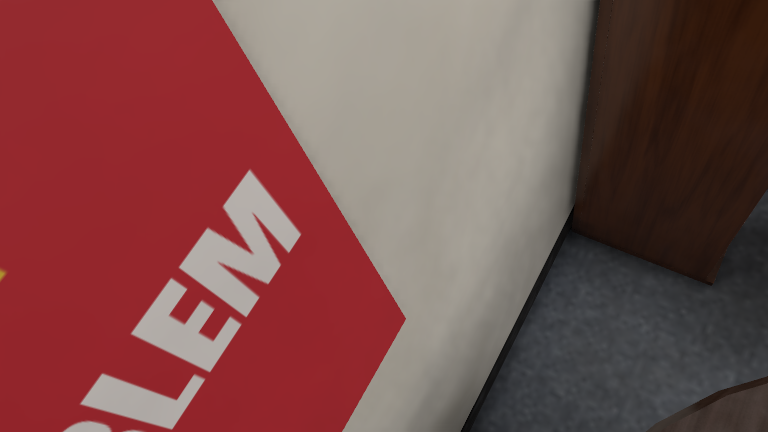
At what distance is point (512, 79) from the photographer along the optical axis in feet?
2.434

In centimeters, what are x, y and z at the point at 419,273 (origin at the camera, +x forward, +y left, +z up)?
(71.5, -4.3, -6.9)

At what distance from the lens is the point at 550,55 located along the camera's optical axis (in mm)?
849

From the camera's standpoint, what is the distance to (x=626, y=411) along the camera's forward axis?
56.02 inches

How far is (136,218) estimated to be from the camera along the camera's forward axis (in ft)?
0.967

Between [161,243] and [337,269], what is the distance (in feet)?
0.684

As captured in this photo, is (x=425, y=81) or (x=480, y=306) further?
(x=480, y=306)

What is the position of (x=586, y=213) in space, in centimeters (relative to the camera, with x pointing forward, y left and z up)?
(153.1, -52.2, 0.6)

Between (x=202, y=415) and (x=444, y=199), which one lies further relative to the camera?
(x=444, y=199)

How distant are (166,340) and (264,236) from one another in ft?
0.294

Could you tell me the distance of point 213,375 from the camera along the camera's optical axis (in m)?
0.405

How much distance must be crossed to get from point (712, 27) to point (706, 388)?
36.07 inches

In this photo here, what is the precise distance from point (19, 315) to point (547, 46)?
734 millimetres

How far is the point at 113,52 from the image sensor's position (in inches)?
9.84

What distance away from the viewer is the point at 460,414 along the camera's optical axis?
51.44 inches

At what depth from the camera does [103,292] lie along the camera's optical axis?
0.294 m

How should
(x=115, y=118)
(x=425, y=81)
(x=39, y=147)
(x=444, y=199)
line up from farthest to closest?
(x=444, y=199)
(x=425, y=81)
(x=115, y=118)
(x=39, y=147)

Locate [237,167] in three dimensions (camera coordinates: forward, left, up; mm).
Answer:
(346, 85, 28)

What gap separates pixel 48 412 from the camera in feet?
0.961

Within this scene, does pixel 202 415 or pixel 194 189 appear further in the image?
pixel 202 415

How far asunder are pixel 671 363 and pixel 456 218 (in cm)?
98.8

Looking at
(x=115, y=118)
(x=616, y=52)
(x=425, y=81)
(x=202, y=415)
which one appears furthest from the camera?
(x=616, y=52)

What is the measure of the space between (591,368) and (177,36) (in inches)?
56.48
